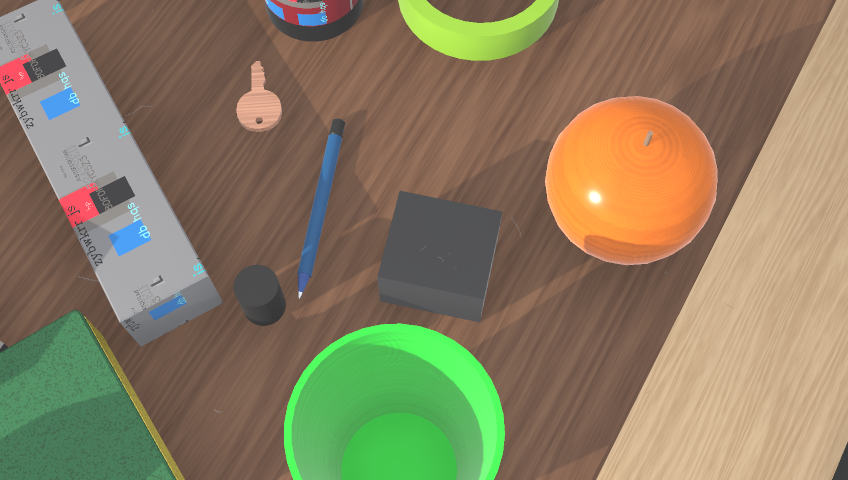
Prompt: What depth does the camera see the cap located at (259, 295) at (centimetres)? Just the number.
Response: 48.7

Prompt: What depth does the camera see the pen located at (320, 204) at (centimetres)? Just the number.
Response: 53.0

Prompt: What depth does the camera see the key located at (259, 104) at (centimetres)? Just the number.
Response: 55.7

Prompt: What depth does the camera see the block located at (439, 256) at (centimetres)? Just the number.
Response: 48.9

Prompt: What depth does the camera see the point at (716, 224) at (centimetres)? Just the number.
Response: 53.4

